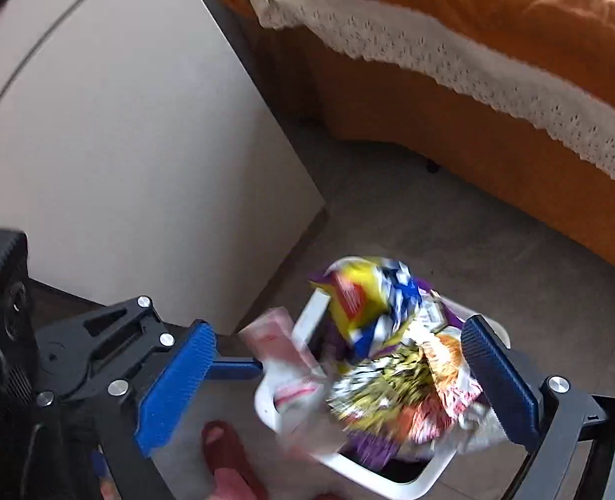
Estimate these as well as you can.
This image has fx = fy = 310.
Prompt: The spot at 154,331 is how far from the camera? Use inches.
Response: 5.4

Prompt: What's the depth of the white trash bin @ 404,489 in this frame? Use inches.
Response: 8.6

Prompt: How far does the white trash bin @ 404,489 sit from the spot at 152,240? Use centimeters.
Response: 38.5

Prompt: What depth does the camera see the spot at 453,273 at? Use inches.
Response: 21.5

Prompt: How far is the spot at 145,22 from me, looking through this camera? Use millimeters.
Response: 189

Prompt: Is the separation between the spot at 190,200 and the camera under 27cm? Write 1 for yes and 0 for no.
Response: 0

